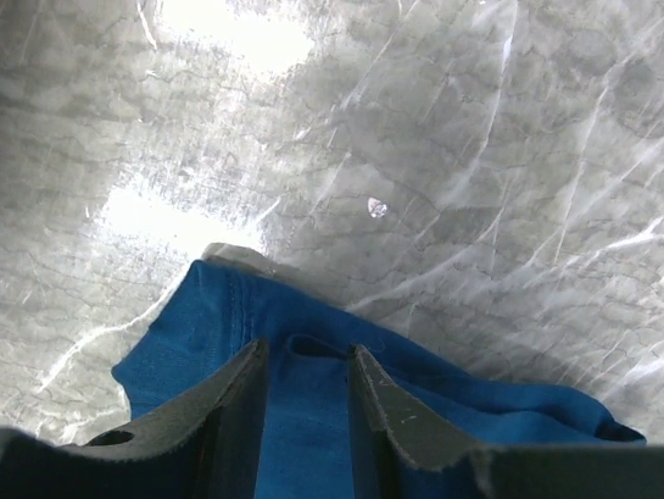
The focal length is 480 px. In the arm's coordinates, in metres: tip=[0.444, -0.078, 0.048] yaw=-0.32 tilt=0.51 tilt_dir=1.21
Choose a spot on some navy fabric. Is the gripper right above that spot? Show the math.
Navy fabric: pixel (223, 308)
Spot straight below the gripper: (309, 320)
Gap right in the image: about -0.029 m
Gap up in the image: about 0.006 m
Image right, in the arm's axes = (cos(yaw), sin(yaw)) = (cos(-0.32), sin(-0.32)) = (0.949, -0.315)
Image up, in the arm's axes = (-sin(yaw), cos(yaw)) = (0.315, 0.949)
Move = gap right * image right + gap up * image up = -0.029 * (0.949, -0.315) + 0.006 * (0.315, 0.949) = (-0.026, 0.015) m
New position = tip + move = (0.444, -0.078) + (-0.026, 0.015) = (0.418, -0.063) m
Length of the move = sqrt((-0.026)^2 + 0.015^2) = 0.030 m
Lined up (within 0.02 m)? 0.030 >= 0.02, so no
